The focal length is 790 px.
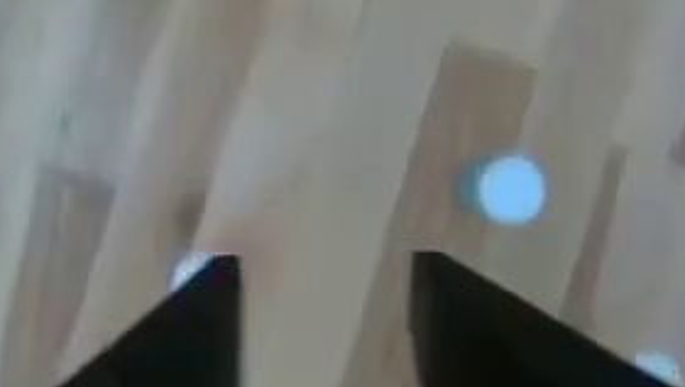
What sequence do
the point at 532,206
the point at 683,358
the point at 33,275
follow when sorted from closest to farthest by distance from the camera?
the point at 532,206 < the point at 33,275 < the point at 683,358

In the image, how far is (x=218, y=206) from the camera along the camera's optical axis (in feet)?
1.264

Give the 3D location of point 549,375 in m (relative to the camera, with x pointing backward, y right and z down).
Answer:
(-0.073, 0.018, 0.016)

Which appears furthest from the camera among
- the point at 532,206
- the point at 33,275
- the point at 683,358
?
the point at 683,358

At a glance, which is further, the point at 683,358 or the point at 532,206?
the point at 683,358

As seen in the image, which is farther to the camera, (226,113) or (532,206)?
(226,113)

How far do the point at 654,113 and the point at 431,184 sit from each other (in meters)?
0.114

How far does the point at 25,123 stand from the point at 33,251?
63mm

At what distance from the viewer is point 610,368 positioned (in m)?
0.075

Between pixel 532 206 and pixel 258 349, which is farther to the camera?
pixel 258 349

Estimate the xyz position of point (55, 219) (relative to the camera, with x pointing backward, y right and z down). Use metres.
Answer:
(-0.379, -0.142, 0.013)

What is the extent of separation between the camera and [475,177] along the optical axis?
1.122 ft

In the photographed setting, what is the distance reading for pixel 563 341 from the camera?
0.081 metres

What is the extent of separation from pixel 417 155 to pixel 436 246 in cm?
4.5

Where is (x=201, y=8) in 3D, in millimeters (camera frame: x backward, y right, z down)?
(-381, -69, -91)

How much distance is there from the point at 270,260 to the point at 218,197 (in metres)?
0.040

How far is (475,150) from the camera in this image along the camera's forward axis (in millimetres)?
395

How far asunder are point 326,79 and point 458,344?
1.013ft

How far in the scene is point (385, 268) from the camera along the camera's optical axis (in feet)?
1.291

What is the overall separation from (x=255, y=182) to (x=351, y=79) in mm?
69

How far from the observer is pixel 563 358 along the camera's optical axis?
3.03 inches

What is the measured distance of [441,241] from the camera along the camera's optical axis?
0.395 meters

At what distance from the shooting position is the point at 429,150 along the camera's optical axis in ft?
1.290
